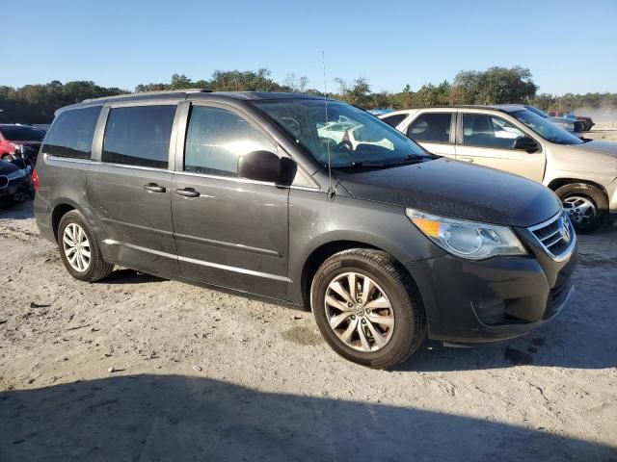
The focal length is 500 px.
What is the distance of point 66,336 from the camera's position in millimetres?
3967

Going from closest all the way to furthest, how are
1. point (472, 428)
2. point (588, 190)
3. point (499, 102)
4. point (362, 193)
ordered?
point (472, 428)
point (362, 193)
point (588, 190)
point (499, 102)

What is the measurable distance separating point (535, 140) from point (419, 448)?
561 centimetres

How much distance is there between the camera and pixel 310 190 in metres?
3.44

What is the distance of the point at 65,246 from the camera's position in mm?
5273

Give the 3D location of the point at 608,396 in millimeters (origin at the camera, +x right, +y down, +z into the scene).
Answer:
(1782, 981, 2945)

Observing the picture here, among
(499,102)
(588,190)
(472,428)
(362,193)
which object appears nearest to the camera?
(472,428)

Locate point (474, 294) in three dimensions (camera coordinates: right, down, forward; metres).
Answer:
(0.99, 0.38, 2.96)

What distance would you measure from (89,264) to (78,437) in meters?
2.68

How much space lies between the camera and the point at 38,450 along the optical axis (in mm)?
2598

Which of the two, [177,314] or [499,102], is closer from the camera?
[177,314]

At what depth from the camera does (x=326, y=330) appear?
3475mm

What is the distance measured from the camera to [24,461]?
2520mm

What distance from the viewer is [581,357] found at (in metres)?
3.40

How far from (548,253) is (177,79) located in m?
45.4

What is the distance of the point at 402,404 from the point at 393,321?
504 millimetres

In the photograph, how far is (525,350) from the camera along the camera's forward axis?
351 centimetres

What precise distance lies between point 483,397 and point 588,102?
7548cm

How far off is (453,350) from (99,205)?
3.44 metres

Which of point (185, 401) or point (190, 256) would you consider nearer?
point (185, 401)

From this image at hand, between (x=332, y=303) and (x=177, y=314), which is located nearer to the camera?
(x=332, y=303)

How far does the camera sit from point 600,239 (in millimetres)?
6473

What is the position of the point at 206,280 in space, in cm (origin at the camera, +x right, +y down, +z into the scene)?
(-84, 41, 412)
